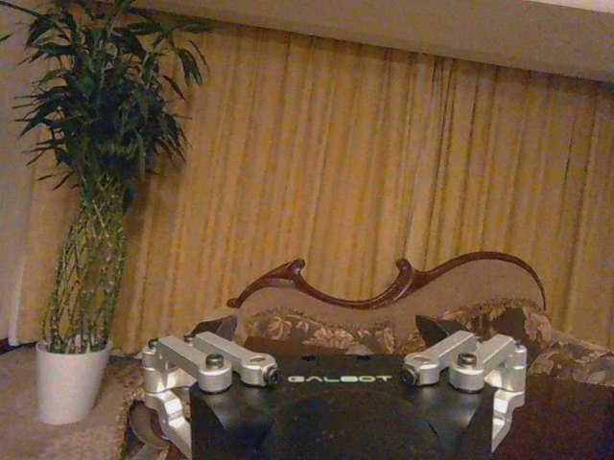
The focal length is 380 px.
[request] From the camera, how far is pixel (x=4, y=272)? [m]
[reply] That's 2.331 m.
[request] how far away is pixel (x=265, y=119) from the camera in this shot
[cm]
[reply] That's 250.7 cm.
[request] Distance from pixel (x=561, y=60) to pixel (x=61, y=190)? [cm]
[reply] Straight line: 328.1 cm.
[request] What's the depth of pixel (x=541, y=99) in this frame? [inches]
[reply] Close to 101.9 in.
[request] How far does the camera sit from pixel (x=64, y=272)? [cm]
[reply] 177.4 cm from the camera.
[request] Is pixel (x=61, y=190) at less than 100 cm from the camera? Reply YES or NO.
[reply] NO
